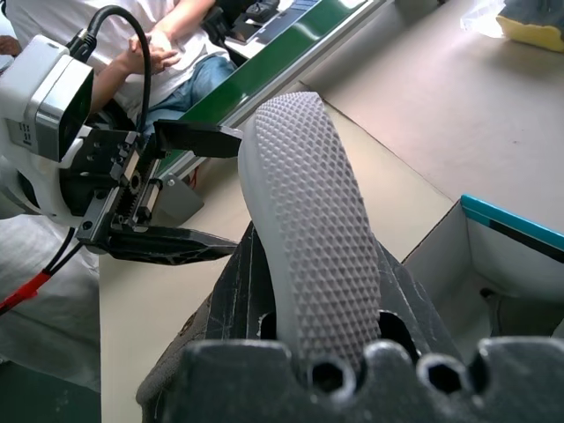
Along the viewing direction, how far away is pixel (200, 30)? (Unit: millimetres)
1037
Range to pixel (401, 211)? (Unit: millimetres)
307
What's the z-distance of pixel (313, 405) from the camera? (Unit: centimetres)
4.9
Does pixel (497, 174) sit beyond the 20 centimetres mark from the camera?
Yes.
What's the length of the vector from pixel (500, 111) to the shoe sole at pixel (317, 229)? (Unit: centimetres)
34.2
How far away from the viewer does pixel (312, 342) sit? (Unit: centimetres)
6.4
